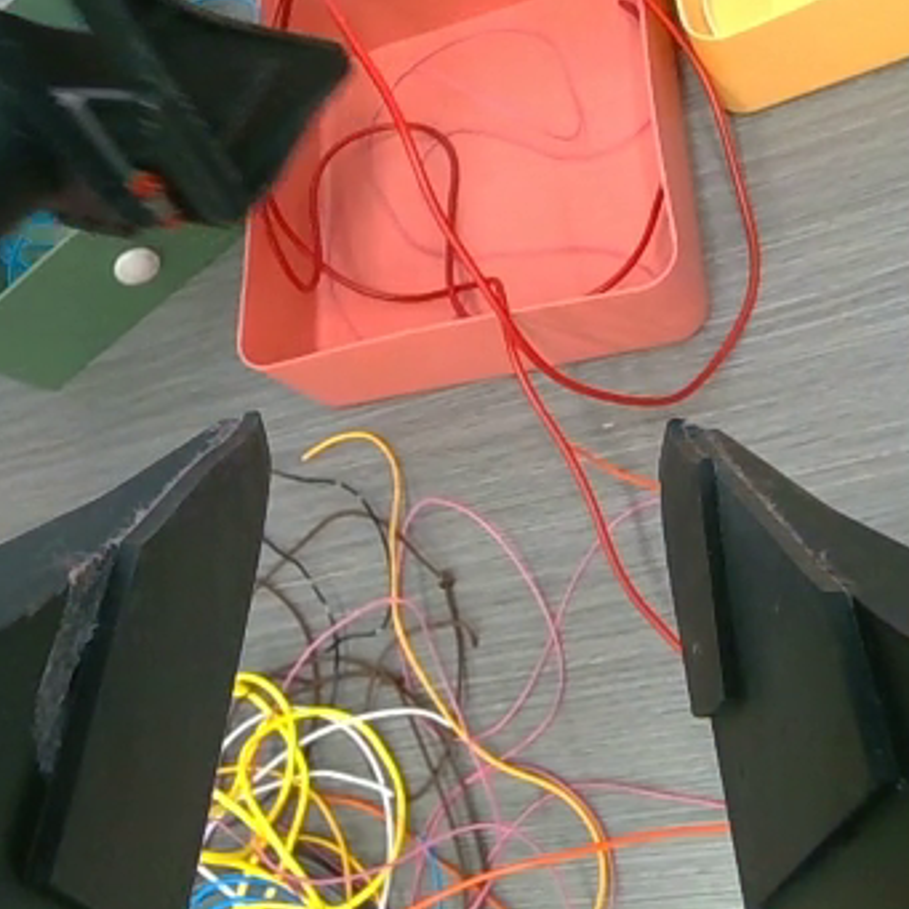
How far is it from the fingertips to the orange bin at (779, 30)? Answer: Approx. 29.0 centimetres.
